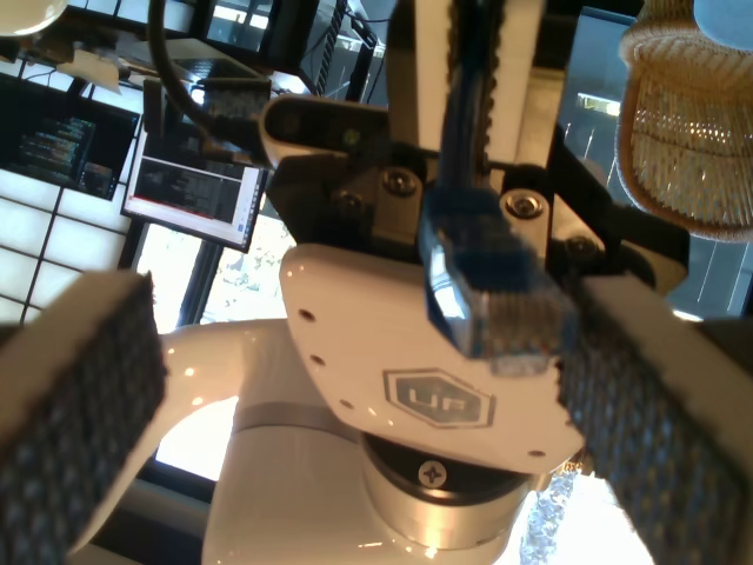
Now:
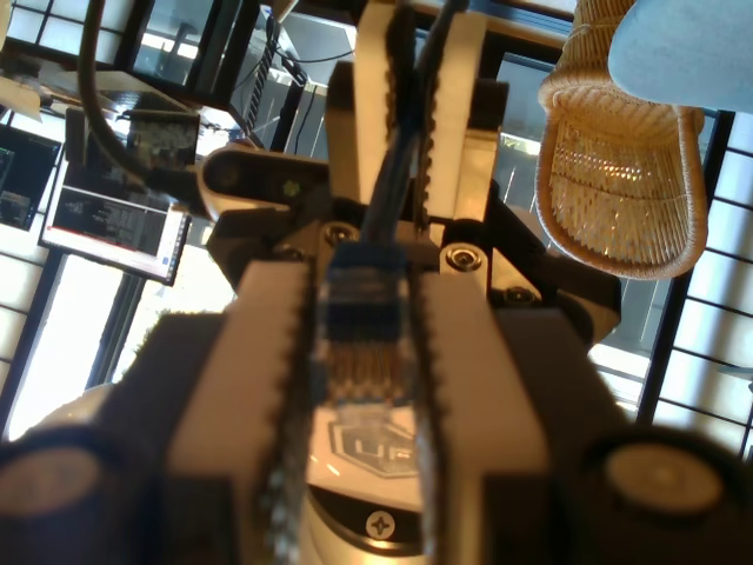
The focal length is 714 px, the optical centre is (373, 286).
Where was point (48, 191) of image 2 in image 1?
[129, 161]
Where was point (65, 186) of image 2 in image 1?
[145, 157]
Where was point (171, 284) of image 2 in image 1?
[246, 250]
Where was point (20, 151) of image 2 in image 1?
[101, 123]
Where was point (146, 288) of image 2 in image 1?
[223, 257]
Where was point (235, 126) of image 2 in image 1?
[306, 90]
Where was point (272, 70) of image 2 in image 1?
[343, 37]
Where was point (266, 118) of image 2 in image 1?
[337, 84]
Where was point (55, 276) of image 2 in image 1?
[138, 244]
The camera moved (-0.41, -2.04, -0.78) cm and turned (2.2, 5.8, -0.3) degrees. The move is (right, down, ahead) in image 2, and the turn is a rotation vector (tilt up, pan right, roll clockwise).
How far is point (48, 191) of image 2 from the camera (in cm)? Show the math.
Same point in image 1: (129, 161)
Lens distortion: small
Corrected for the turn = (129, 161) rotated by (-2.2, -5.8, 0.3) degrees = (48, 183)
Disparity in y = 183 − 191 = -8 px, too small to triangulate
Estimated depth ≈ 210.8 cm
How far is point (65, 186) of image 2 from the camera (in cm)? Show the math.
Same point in image 1: (145, 157)
Lens distortion: small
Corrected for the turn = (145, 157) rotated by (-2.2, -5.8, 0.3) degrees = (65, 179)
Disparity in y = 179 − 186 = -7 px, too small to triangulate
Estimated depth ≈ 210.3 cm
